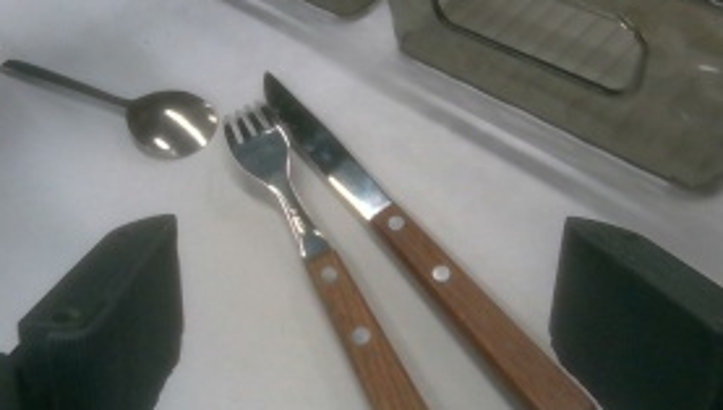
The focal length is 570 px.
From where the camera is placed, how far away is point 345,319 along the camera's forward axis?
195 mm

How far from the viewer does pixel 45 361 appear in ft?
0.198

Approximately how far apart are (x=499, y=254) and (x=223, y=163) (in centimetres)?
13.1

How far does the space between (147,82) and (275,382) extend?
192 mm

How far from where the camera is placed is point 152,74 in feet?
1.015

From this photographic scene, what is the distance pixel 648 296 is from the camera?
0.079 metres

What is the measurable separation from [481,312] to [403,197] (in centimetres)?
6.1

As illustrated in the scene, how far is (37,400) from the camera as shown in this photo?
0.061 m

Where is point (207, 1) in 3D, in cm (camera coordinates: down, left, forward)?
(-12.4, 9.4, 33.8)

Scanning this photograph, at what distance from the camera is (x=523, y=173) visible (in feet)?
0.741

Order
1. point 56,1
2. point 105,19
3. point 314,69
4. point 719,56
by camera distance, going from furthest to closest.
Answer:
point 56,1 > point 105,19 > point 314,69 > point 719,56

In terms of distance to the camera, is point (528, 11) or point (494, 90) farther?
point (528, 11)

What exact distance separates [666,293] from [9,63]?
15.20 inches

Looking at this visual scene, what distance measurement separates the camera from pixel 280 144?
0.241 m

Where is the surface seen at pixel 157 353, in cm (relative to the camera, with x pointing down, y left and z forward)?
(2.3, 3.1, 8.4)

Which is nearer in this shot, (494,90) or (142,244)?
(142,244)

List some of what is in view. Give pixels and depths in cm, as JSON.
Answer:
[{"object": "fork", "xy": [338, 283], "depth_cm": 20.4}, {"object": "knife", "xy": [416, 246], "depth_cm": 20.7}]

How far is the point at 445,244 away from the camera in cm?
21.5
